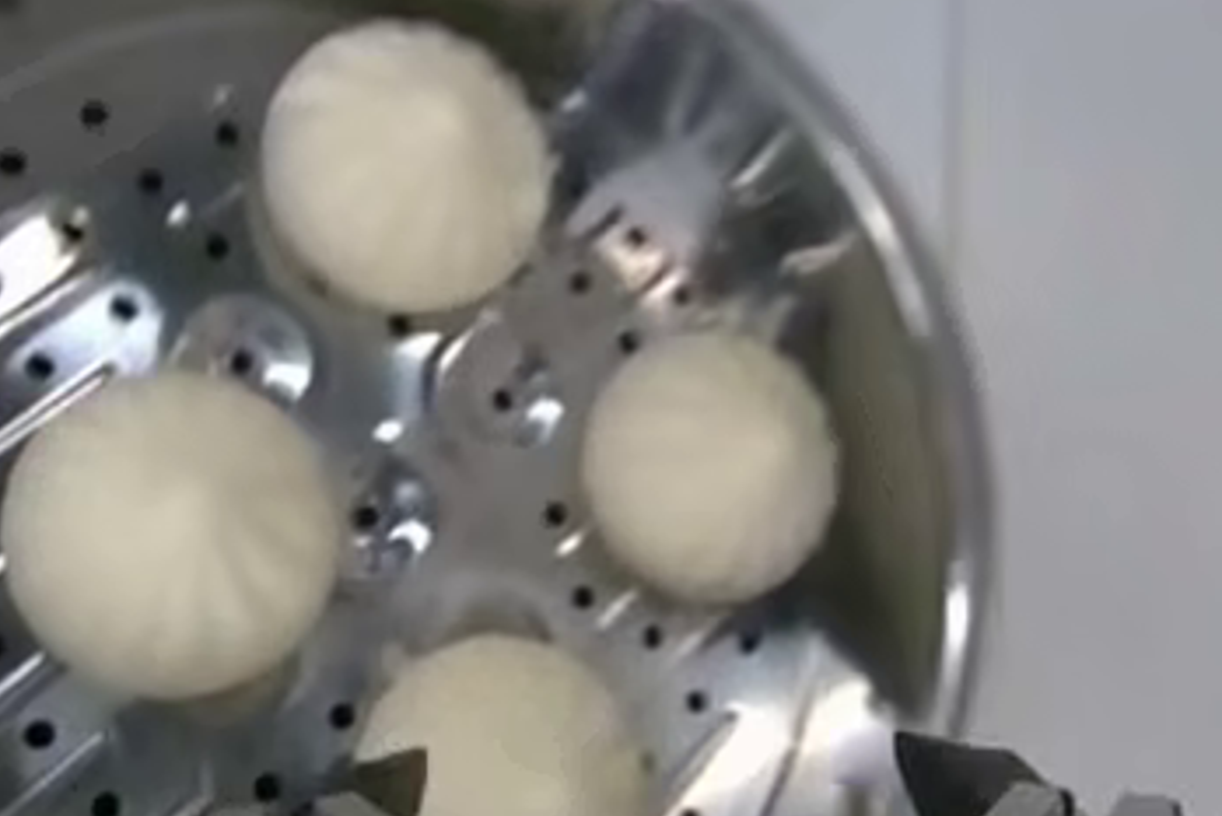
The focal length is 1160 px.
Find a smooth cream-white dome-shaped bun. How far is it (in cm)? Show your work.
Pixel: (166, 513)
Opposite edges: (1, 535), (337, 535)
Size in the image = 337 - 1 = 336 px
Actual size ≈ 7.0 cm
Distance from the camera = focal length * actual size / size in the image = 1160 * 7.0 / 336 = 24.2 cm
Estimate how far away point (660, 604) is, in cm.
33.7
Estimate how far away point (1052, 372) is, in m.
0.518
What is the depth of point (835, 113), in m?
0.302
